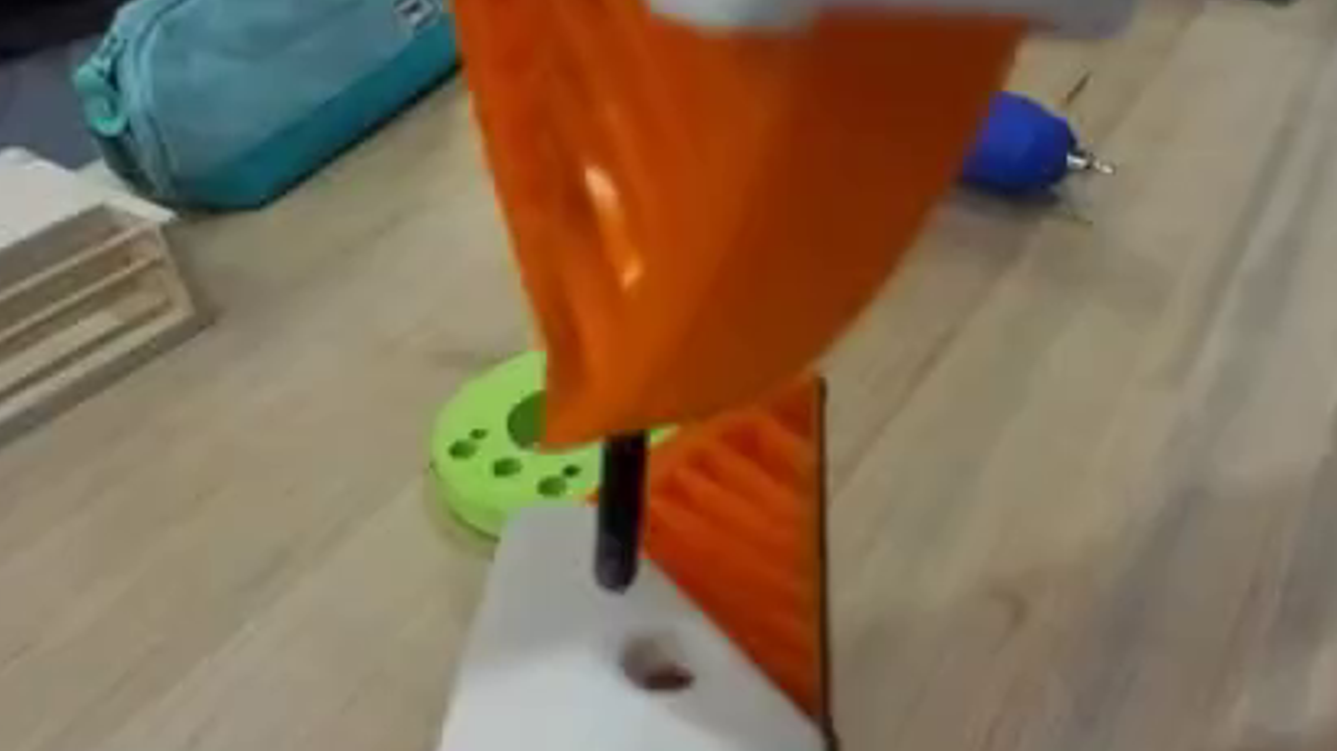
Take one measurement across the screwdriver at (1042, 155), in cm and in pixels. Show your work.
Actual size ≈ 3.8 cm
Opposite edges: (1024, 196), (1059, 119)
Size in pixels = sqrt((1059 - 1024)^2 + (196 - 119)^2) = 85 px
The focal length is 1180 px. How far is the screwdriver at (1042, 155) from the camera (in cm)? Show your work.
Distance from the camera = focal length * actual size / size in pixels = 1180 * 3.8 / 85 = 52.8 cm
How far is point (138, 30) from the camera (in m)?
0.534
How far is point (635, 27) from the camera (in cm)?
10.1
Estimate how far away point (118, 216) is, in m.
0.470
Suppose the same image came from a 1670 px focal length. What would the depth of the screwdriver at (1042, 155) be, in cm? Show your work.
Distance from the camera = focal length * actual size / size in pixels = 1670 * 3.8 / 85 = 74.7 cm
